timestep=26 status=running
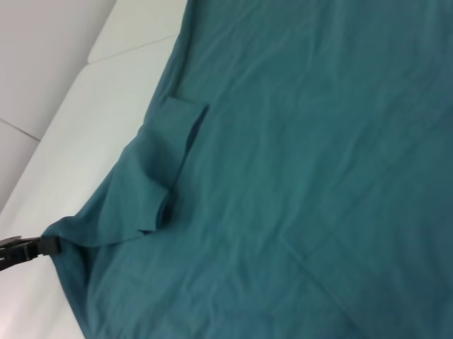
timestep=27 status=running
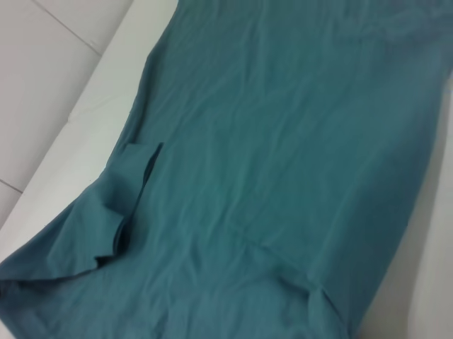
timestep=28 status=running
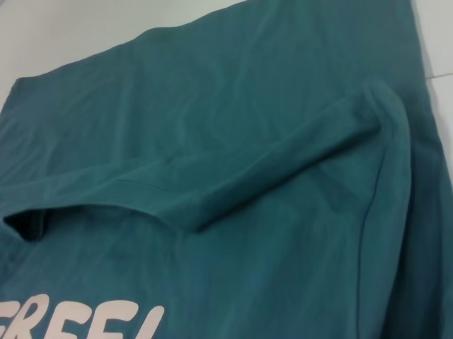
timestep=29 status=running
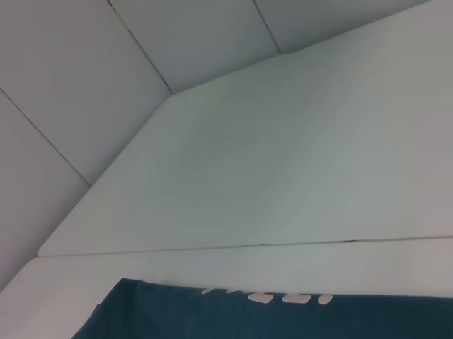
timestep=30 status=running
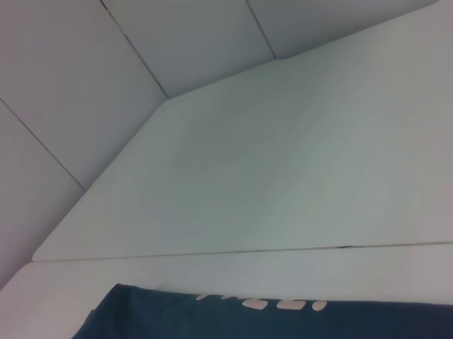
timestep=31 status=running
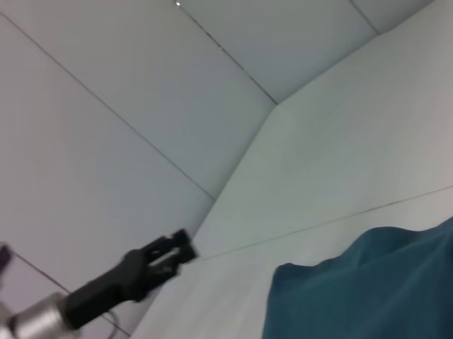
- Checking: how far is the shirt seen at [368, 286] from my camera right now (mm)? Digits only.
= 443
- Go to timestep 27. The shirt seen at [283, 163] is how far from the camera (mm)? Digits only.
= 340
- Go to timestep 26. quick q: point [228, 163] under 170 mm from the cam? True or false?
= False
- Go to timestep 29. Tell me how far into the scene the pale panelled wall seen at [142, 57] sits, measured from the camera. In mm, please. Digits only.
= 1180
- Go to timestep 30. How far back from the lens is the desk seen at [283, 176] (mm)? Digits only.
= 614
